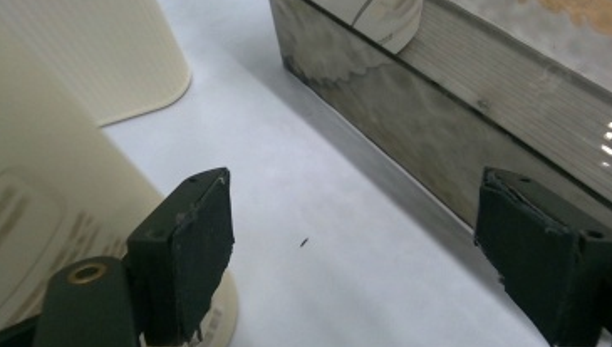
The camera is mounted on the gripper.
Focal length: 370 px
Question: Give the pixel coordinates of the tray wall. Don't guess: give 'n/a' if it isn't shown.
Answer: x=436, y=126

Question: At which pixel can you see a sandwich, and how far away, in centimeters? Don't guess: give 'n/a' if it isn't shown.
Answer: n/a

